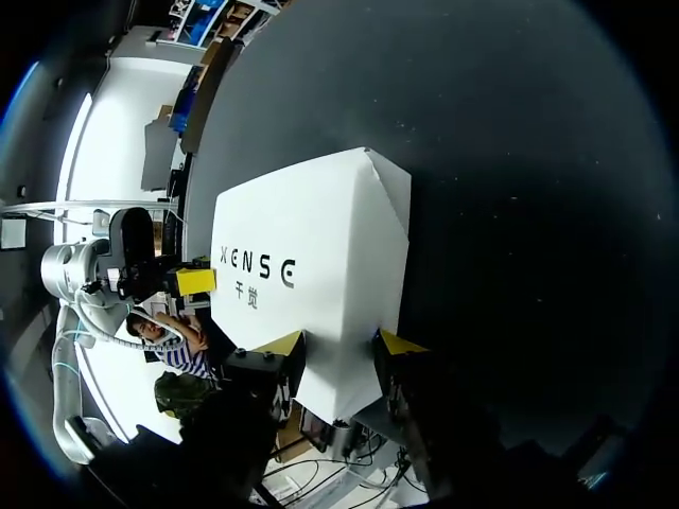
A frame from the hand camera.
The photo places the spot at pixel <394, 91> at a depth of 115 millimetres.
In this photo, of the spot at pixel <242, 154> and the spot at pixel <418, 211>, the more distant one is the spot at pixel <242, 154>.
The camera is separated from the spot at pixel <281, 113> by 206 millimetres.
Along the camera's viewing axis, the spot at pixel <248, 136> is 263 millimetres out.
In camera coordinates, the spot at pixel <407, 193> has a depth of 108 millimetres.
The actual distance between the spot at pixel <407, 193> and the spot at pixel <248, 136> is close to 264 millimetres.
